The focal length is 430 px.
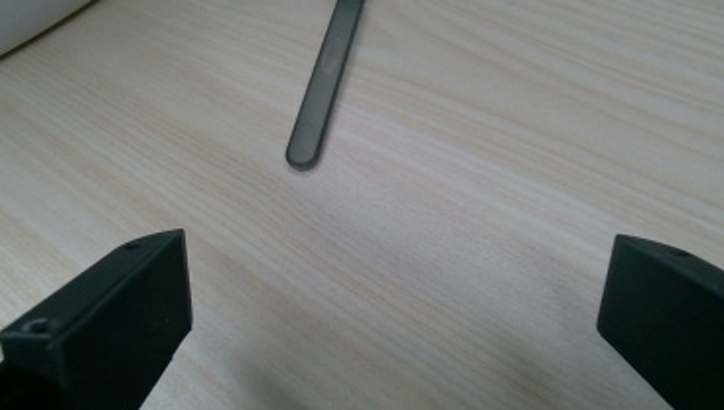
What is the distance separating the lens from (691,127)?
0.152m

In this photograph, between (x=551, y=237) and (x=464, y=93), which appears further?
(x=464, y=93)

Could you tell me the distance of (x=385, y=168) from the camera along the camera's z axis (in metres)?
0.144

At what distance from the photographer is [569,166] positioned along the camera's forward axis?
14.4 centimetres

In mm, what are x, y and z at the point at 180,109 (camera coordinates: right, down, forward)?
(-67, -35, 156)

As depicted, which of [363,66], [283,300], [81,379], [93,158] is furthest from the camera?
[363,66]

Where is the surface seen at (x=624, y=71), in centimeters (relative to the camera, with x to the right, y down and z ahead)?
(9.9, -5.0, 16.5)

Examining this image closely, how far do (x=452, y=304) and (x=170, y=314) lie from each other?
3.00 inches

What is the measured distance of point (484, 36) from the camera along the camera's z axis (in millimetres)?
174

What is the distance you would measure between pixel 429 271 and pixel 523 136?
0.061 m

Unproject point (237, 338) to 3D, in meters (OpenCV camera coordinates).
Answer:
(-0.035, 0.037, 0.117)

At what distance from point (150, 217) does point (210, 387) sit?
2.25 inches

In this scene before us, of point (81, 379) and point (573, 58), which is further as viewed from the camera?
point (573, 58)

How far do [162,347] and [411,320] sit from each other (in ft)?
0.222

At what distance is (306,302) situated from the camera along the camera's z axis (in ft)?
0.400

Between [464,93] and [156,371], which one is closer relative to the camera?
[156,371]

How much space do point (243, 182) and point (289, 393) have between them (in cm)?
6.8

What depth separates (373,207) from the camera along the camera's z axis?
5.37 inches

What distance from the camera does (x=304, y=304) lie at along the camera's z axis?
122mm

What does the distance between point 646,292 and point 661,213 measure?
0.245ft

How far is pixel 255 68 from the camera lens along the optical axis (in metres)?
0.166

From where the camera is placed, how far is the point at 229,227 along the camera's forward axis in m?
0.133

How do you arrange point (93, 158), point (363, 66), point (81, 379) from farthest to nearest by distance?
1. point (363, 66)
2. point (93, 158)
3. point (81, 379)
